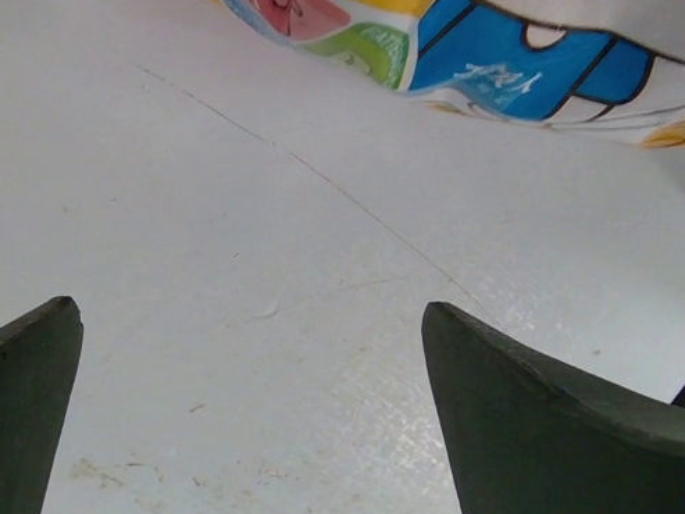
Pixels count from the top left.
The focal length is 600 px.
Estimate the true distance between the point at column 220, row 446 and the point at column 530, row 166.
~20.7 centimeters
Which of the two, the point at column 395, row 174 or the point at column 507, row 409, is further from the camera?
The point at column 395, row 174 is further away.
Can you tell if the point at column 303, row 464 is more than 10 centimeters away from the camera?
Yes.
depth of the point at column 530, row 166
It's roughly 31.7 centimeters from the lens.
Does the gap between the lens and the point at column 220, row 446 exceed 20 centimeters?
Yes.
